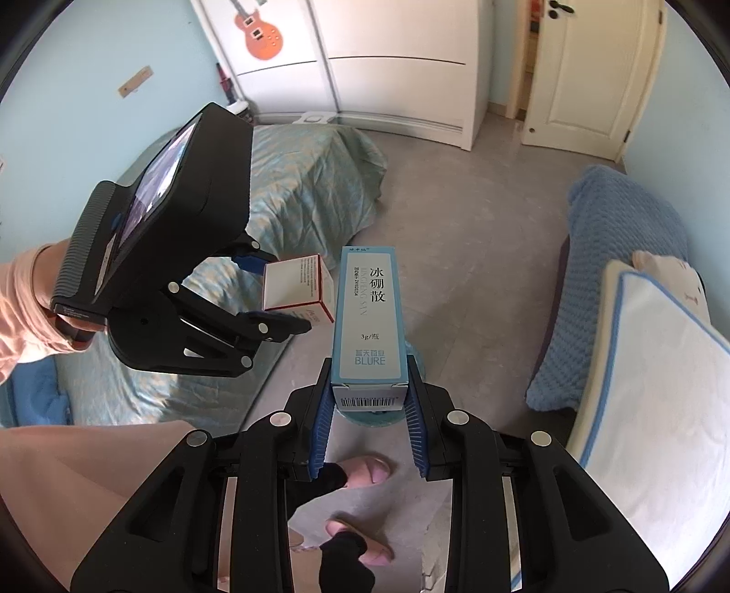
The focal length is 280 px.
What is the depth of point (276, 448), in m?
0.067
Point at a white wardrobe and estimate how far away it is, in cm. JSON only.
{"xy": [401, 66], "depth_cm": 102.4}
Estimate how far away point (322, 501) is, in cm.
74.5
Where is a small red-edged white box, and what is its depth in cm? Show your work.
Pixel: (297, 287)
Edge pixels: (294, 258), (300, 317)
Span in pixels = √((300 - 294)² + (317 - 258)²) = 59 px
Physical span ≈ 4.1 cm
Depth = focal length × physical span / span in pixels = 280 × 4.1 / 59 = 19.5 cm
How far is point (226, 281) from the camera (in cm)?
62.7
